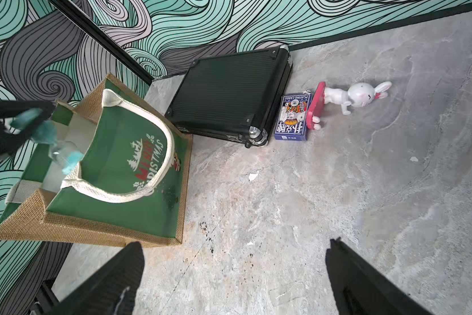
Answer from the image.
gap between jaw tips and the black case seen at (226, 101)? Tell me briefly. From the end effector fingertips to the black case seen at (226, 101) it is 35.7 cm.
